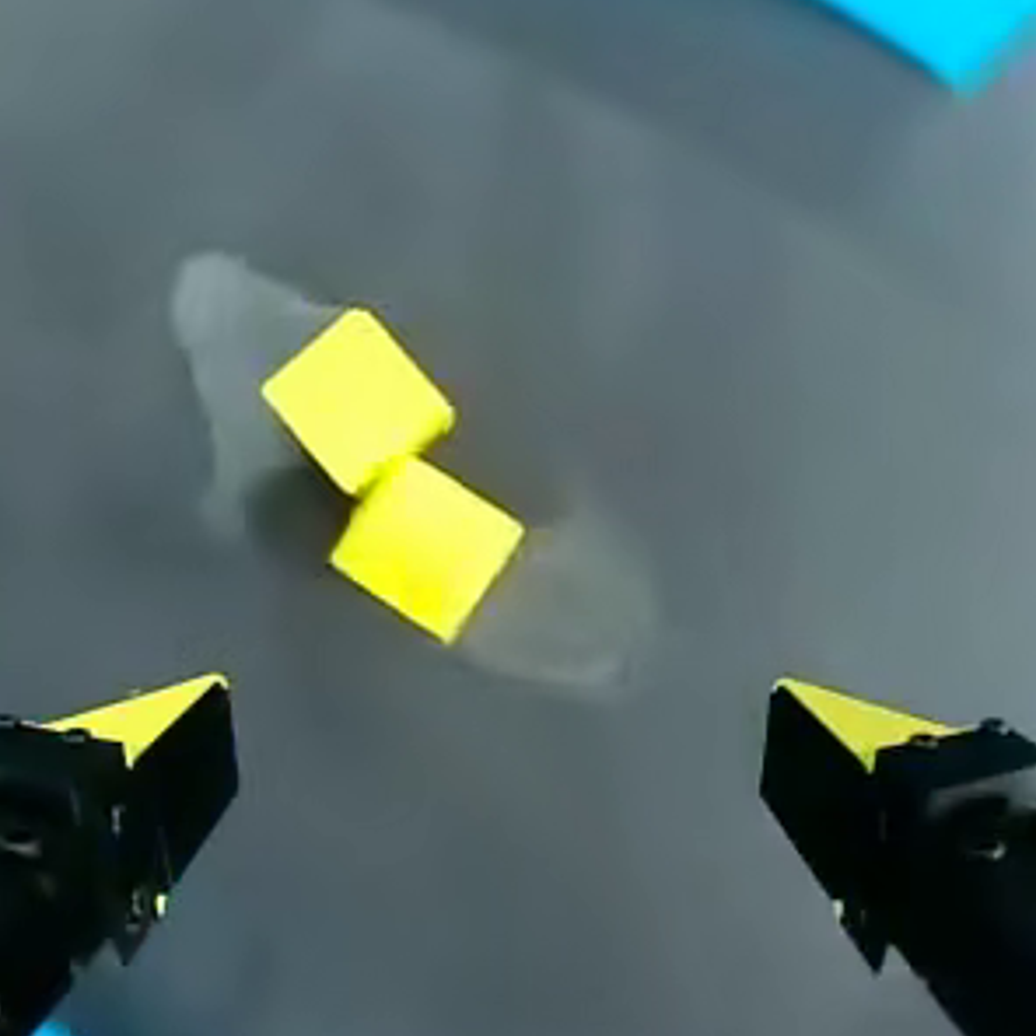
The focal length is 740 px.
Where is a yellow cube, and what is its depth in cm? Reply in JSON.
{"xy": [358, 404], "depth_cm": 16.2}
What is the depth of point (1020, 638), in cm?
19.2
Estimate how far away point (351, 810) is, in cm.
17.6
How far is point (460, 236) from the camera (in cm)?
19.9
